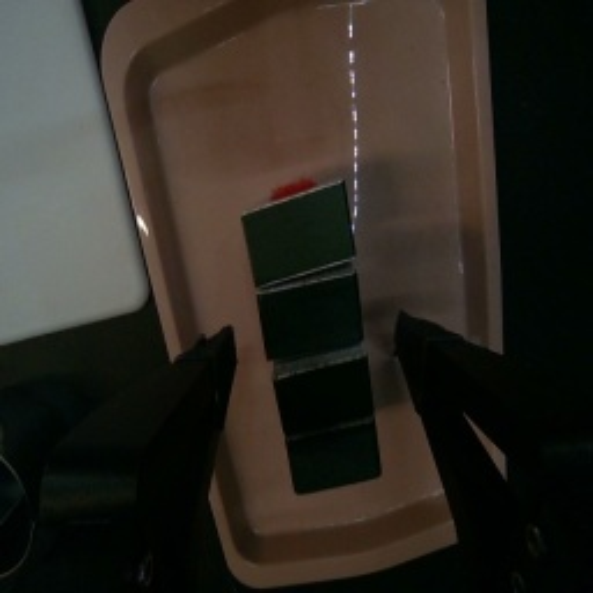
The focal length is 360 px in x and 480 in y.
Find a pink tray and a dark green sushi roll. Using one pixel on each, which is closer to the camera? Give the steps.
Pink tray: at (418, 140), depth ≈ 16.8 cm
Dark green sushi roll: at (309, 337), depth ≈ 13.9 cm
Compare the depths: 13.9 < 16.8
Closer: dark green sushi roll
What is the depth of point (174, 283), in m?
0.17
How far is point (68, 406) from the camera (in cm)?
18.8
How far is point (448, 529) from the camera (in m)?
0.19
